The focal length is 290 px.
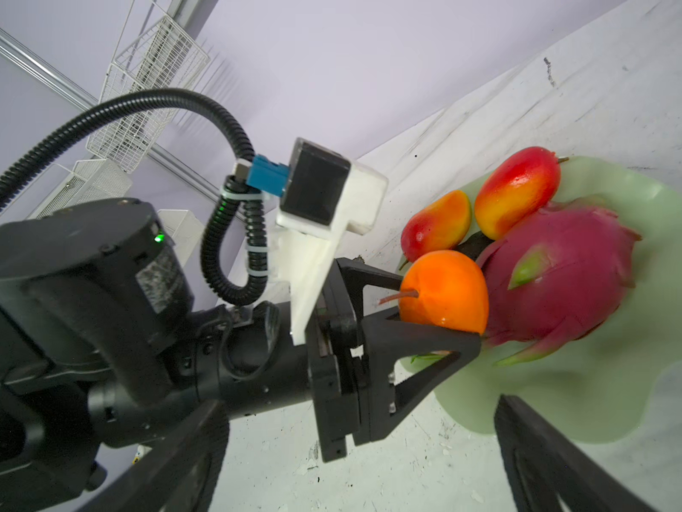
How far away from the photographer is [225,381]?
0.152m

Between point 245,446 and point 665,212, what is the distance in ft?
1.754

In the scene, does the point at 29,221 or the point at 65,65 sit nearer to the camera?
the point at 29,221

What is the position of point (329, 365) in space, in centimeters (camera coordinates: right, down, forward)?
(-0.5, 4.6, 13.2)

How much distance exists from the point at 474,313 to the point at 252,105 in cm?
63.9

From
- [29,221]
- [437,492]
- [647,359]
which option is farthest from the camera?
[437,492]

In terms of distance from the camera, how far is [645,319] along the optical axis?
17.4 cm

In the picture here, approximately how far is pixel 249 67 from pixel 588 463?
675mm

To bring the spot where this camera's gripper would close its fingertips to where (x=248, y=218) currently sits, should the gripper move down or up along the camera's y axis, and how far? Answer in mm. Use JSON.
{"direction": "up", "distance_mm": 65}

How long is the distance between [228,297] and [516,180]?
235mm

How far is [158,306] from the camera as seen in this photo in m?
0.127

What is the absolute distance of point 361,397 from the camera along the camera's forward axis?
5.59 inches

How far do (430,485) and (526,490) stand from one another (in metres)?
0.217

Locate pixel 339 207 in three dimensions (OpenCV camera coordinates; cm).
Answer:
(0.0, -2.1, 12.9)

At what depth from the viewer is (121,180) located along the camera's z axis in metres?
0.636

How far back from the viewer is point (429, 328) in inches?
6.26

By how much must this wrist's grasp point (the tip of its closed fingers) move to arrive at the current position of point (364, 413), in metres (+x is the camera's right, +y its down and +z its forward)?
(0.007, 0.027, 0.051)

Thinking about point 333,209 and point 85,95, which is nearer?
point 333,209

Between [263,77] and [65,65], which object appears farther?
[65,65]

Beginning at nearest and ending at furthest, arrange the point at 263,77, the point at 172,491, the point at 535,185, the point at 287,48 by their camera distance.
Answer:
1. the point at 172,491
2. the point at 535,185
3. the point at 287,48
4. the point at 263,77

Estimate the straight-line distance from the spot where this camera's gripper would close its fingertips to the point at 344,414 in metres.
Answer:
0.053

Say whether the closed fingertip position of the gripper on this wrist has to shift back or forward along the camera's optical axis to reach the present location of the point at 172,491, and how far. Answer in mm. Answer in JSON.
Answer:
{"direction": "back", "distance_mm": 21}

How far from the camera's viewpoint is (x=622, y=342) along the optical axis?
0.185 meters

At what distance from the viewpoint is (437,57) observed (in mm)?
472

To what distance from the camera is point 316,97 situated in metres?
0.582

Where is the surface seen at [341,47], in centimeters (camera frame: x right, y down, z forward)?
(0.1, -34.2, 49.4)

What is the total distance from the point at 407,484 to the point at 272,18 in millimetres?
639
